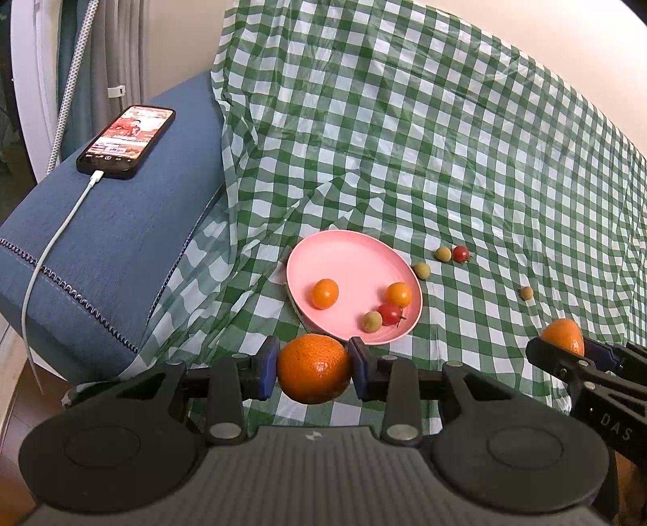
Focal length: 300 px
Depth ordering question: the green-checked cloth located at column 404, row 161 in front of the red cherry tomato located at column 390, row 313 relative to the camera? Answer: No.
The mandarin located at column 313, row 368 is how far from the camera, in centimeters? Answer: Approx. 11.5 centimeters.
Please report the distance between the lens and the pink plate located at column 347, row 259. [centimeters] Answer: Approx. 45.6 centimeters.
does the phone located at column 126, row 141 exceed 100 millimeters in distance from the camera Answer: Yes.
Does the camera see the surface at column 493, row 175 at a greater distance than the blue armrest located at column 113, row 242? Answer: Yes.
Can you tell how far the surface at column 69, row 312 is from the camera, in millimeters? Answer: Approx. 172 millimeters.
